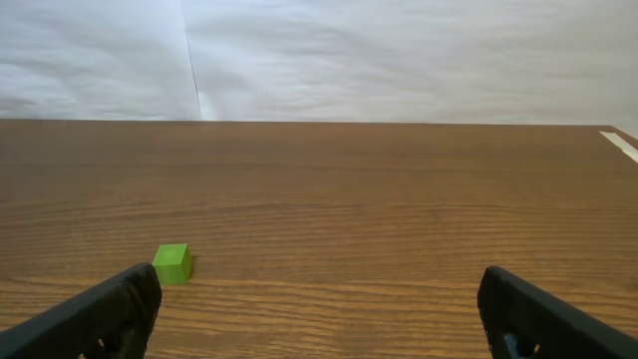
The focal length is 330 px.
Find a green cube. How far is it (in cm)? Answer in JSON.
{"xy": [171, 263], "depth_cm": 29.3}
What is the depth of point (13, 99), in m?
0.620
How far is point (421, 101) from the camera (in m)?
0.609
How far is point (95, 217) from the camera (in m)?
0.387
